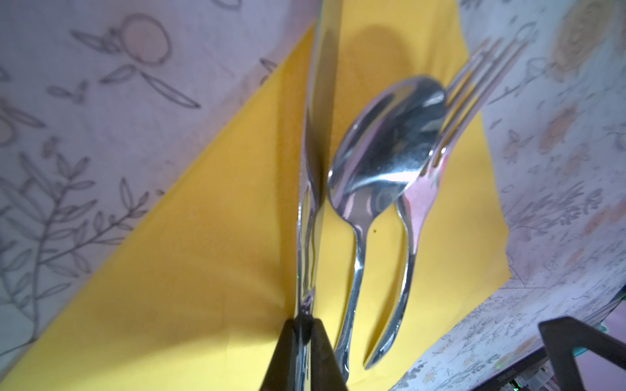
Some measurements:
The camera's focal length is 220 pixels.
Suppose a hand presses on the camera-view left side of the fork at [468, 94] and shoves it sideways; will the fork at [468, 94] go away from the gripper or toward the gripper?
Away from the gripper.

Swinging the camera to the left, is the fork at [468, 94] lost from view earlier or later than the middle of the current shot?
Earlier.

If only the left half of the picture were blacked out, would the napkin at [174, 319] be mostly blacked out too?
Yes.

